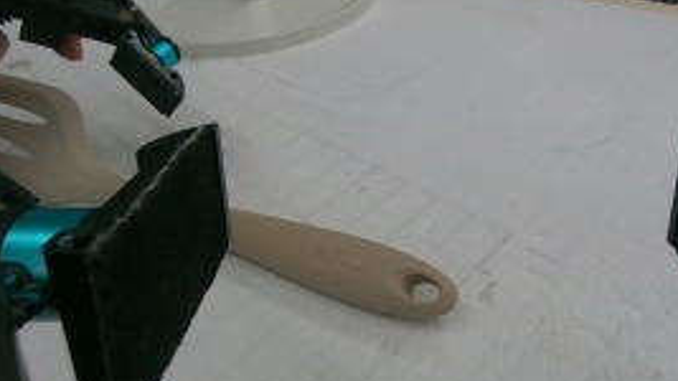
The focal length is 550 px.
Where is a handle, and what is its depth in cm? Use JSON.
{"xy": [377, 278], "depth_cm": 19.4}
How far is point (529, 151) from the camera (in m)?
0.276
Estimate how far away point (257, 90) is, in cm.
36.6
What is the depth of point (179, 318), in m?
0.082
